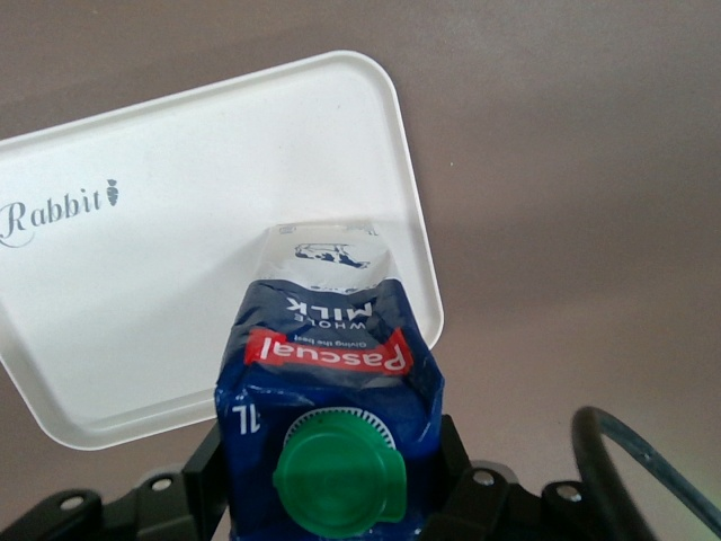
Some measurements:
[request] Point to the milk.
[reply] (328, 395)
